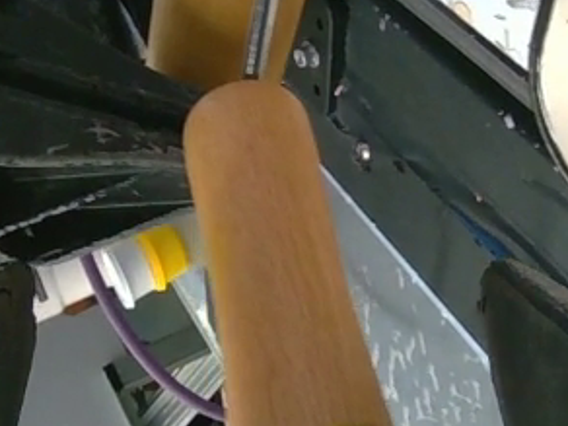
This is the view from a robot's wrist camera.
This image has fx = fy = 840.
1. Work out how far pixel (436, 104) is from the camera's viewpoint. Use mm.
Estimated at 347 mm.
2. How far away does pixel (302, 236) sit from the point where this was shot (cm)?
I'd estimate 15.8 cm.
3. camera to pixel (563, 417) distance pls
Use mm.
It's about 111 mm away.
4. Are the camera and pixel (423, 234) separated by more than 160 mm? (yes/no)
Yes.
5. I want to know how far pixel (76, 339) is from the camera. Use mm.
It's 2541 mm away.
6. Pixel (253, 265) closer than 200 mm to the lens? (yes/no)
Yes.
